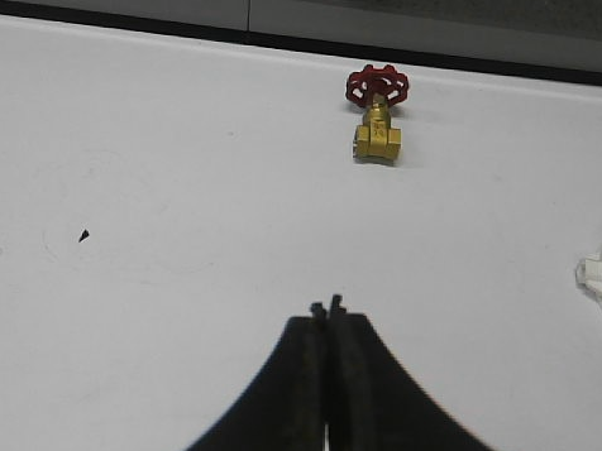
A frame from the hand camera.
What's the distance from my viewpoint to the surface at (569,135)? Approximately 20.7 inches.
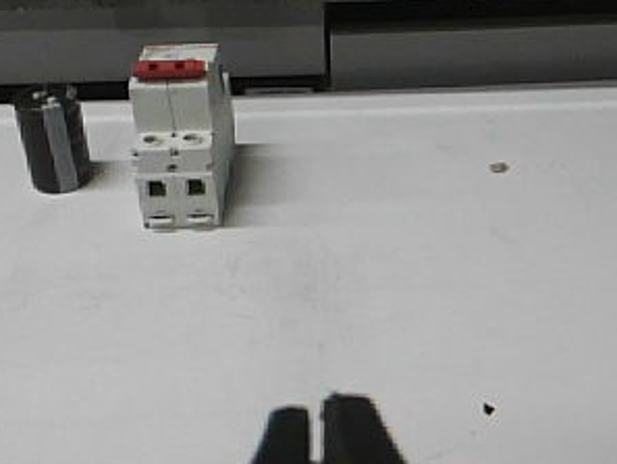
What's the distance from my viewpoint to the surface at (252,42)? Approximately 22.1 inches.
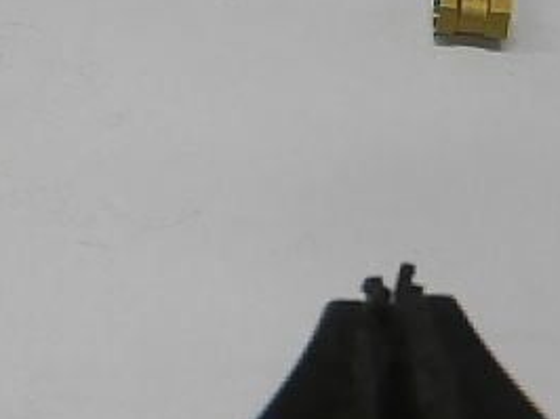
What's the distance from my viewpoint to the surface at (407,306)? Approximately 4.8 inches.
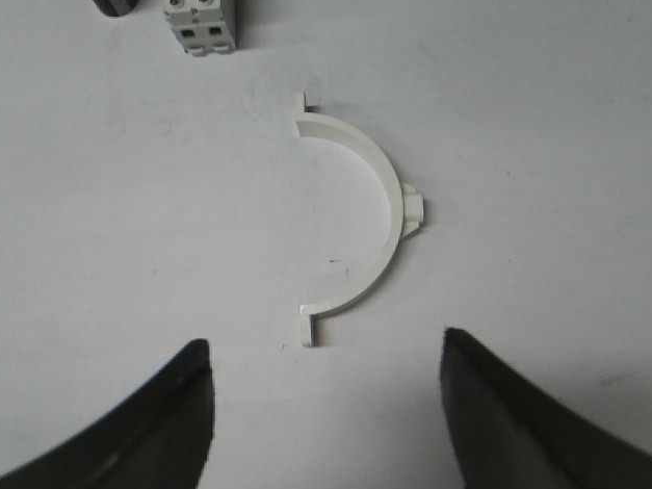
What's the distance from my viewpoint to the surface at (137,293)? Approximately 12.1 inches.
